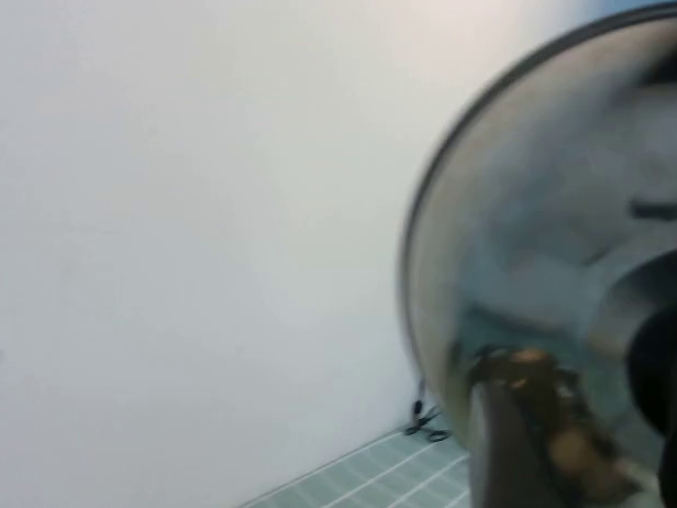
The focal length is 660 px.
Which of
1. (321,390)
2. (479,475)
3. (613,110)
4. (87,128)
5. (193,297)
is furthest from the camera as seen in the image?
(321,390)

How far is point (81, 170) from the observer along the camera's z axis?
1.230 feet

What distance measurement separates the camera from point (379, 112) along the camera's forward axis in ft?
1.829

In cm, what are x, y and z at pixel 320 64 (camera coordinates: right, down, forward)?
(-1.3, -13.8, 48.7)

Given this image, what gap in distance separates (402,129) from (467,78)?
10.8cm

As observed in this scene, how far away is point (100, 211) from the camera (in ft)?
1.289

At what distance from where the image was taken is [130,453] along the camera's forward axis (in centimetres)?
47.7

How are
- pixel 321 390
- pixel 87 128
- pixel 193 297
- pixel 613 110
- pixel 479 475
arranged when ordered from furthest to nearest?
pixel 321 390 → pixel 193 297 → pixel 87 128 → pixel 613 110 → pixel 479 475

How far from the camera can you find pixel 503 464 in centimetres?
8.3

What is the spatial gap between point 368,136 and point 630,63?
0.431 meters

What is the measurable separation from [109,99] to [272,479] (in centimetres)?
37.4

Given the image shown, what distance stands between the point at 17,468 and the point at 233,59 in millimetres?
291

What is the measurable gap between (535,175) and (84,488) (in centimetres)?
42.3

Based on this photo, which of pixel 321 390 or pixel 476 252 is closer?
pixel 476 252

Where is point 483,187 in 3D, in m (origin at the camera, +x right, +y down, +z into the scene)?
(0.031, -0.014, 0.143)

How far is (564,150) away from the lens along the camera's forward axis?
137mm

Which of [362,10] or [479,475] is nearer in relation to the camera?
[479,475]

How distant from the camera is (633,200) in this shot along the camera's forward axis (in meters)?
0.136

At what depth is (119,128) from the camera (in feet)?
1.260

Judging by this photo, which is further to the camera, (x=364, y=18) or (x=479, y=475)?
(x=364, y=18)

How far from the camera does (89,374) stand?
432mm

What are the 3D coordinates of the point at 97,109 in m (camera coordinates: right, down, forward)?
(-0.133, -0.080, 0.370)

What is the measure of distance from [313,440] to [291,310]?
15.4cm
